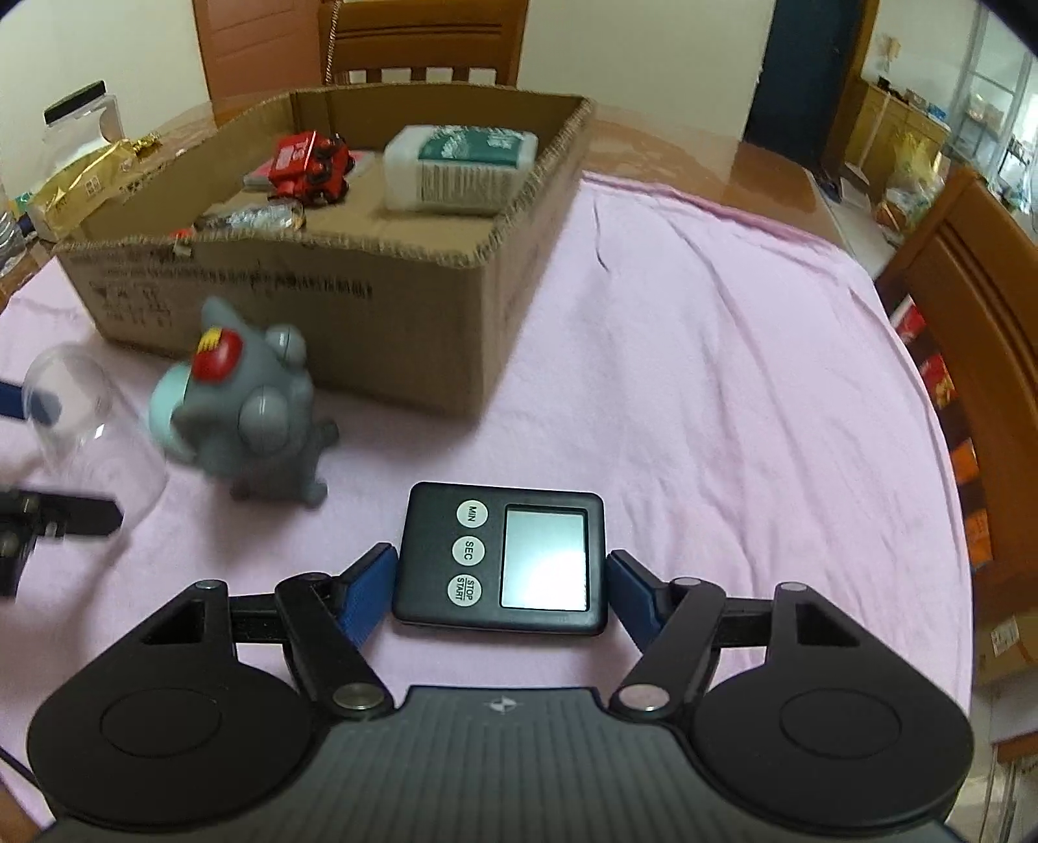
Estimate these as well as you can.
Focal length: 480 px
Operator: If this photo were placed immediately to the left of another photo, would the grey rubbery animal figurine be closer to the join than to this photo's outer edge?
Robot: no
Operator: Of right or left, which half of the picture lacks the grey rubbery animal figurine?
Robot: right
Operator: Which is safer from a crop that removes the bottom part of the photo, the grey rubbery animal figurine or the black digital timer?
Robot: the grey rubbery animal figurine
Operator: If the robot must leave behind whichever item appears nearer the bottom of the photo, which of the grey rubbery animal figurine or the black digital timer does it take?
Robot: the grey rubbery animal figurine
